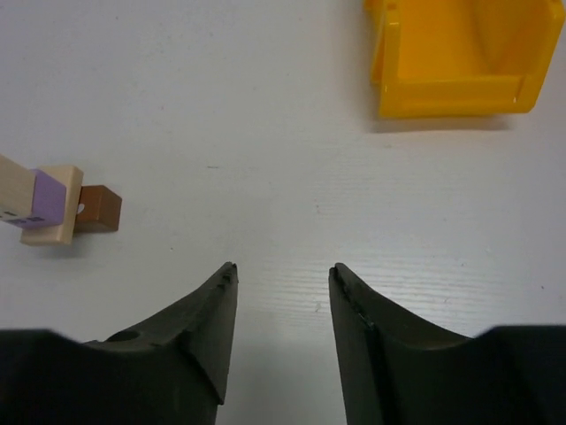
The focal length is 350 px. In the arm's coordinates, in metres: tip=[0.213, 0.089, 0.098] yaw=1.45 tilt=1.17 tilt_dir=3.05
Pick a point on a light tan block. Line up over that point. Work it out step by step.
Light tan block: at (16, 179)
Going straight down, the gripper lands at: (295, 296)
Gap right in the image ≈ -0.157 m
Gap up in the image ≈ 0.059 m
Image right, in the arm's axes = (cos(yaw), sin(yaw)) = (cos(1.45), sin(1.45)) = (0.121, 0.993)
Image up, in the arm's axes = (-sin(yaw), cos(yaw)) = (-0.993, 0.121)
Move = gap right × image right + gap up × image up = -0.157 × (0.121, 0.993) + 0.059 × (-0.993, 0.121) = (-0.078, -0.149) m
New position = tip + move = (0.213, 0.089) + (-0.078, -0.149) = (0.135, -0.060) m
Distance to move = √((-0.078)² + (-0.149)²) = 0.168 m
Lined up before moving (within 0.02 m)? 0.168 ≥ 0.02, so no
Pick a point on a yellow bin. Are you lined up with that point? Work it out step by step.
Yellow bin: at (451, 57)
Going straight down, the gripper lands at: (295, 296)
Gap right in the image ≈ 0.148 m
Gap up in the image ≈ 0.213 m
Image right, in the arm's axes = (cos(yaw), sin(yaw)) = (cos(1.45), sin(1.45)) = (0.121, 0.993)
Image up, in the arm's axes = (-sin(yaw), cos(yaw)) = (-0.993, 0.121)
Move = gap right × image right + gap up × image up = 0.148 × (0.121, 0.993) + 0.213 × (-0.993, 0.121) = (-0.194, 0.173) m
New position = tip + move = (0.213, 0.089) + (-0.194, 0.173) = (0.019, 0.262) m
Distance to move = √((-0.194)² + 0.173²) = 0.260 m
Lined up (within 0.02 m)? 0.260 ≥ 0.02, so no
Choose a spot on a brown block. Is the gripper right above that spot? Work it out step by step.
Brown block: at (99, 203)
Going straight down, the gripper lands at: (295, 296)
Gap right in the image ≈ -0.143 m
Gap up in the image ≈ 0.067 m
Image right, in the arm's axes = (cos(yaw), sin(yaw)) = (cos(1.45), sin(1.45)) = (0.121, 0.993)
Image up, in the arm's axes = (-sin(yaw), cos(yaw)) = (-0.993, 0.121)
Move = gap right × image right + gap up × image up = -0.143 × (0.121, 0.993) + 0.067 × (-0.993, 0.121) = (-0.084, -0.134) m
New position = tip + move = (0.213, 0.089) + (-0.084, -0.134) = (0.129, -0.045) m
Distance to move = √((-0.084)² + (-0.134)²) = 0.158 m
Lined up (within 0.02 m)? 0.158 ≥ 0.02, so no
